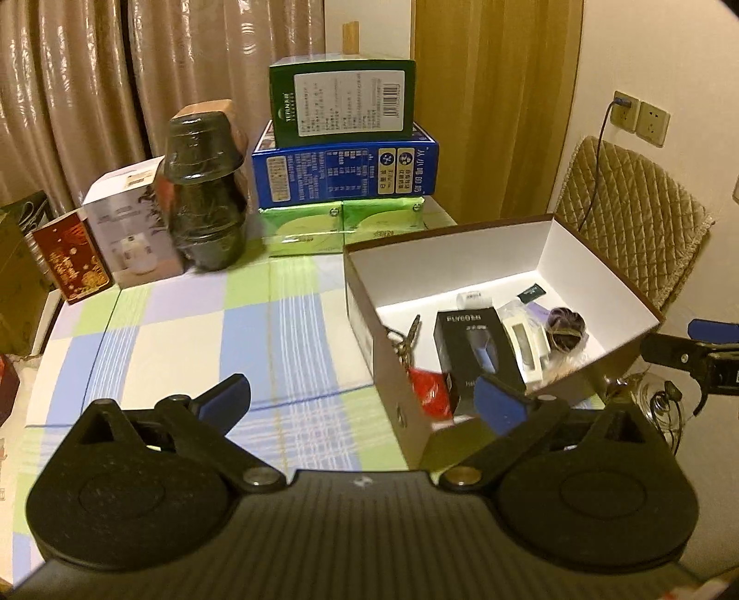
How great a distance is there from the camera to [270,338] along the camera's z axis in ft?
1.450

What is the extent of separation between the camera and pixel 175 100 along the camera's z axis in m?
1.117

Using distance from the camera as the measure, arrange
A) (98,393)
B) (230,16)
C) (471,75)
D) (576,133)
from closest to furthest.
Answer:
(98,393) < (471,75) < (576,133) < (230,16)

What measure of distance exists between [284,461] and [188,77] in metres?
1.408

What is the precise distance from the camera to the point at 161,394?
367 mm

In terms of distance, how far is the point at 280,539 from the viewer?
0.043 meters

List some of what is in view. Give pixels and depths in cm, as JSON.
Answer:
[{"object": "white carton", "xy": [129, 230], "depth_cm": 44.9}, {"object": "dark wrapped jar", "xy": [205, 194], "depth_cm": 45.6}, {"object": "red carton", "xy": [69, 257], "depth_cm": 42.2}, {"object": "checked cloth", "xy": [193, 331], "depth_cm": 44.6}, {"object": "open brown box", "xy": [600, 272], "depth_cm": 39.7}]

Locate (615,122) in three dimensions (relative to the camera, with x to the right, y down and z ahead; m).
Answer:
(0.628, -0.422, 0.599)

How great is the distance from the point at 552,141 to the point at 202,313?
940 millimetres

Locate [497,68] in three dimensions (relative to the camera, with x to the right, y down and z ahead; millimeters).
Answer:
(304, -503, 608)

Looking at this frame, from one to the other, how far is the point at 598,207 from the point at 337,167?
2.147 ft

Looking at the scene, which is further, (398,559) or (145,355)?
(145,355)

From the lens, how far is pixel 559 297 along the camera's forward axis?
491 mm

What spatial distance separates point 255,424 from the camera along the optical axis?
1.147 ft

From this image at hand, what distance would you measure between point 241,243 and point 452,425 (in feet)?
1.499

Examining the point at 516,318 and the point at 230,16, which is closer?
the point at 516,318

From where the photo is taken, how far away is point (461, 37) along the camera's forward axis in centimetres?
54.5

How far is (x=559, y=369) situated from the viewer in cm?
35.7
